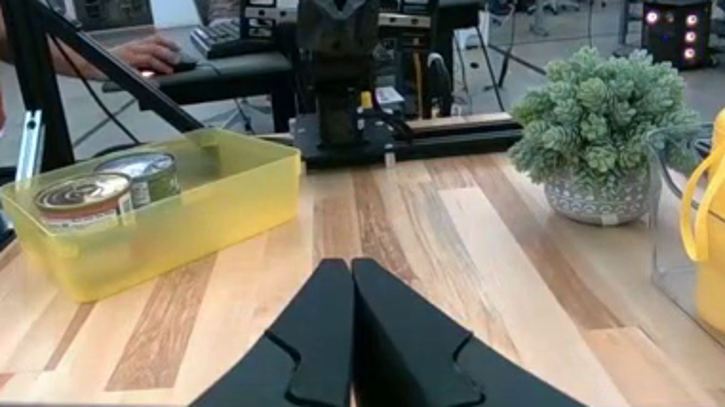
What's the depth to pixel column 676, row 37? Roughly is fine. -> 4.31 meters
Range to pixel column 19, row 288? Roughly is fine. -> 0.51 meters
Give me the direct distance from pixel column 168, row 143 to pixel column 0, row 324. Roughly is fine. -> 0.30 meters
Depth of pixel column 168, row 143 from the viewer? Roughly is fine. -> 0.70 meters
